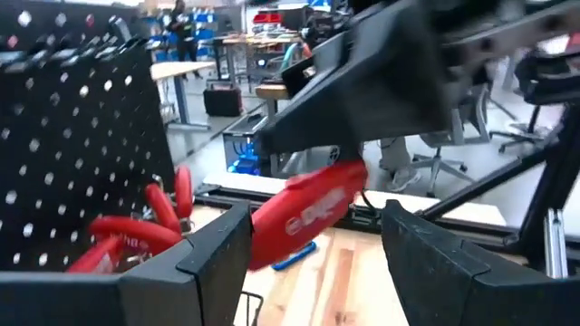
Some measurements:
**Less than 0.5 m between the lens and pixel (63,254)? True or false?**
true

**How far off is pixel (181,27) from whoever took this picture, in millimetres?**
4355

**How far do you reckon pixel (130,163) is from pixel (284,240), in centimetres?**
22.8

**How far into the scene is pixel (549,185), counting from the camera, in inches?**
19.5

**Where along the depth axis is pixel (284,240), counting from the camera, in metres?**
0.113

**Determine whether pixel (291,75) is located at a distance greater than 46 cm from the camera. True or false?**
false

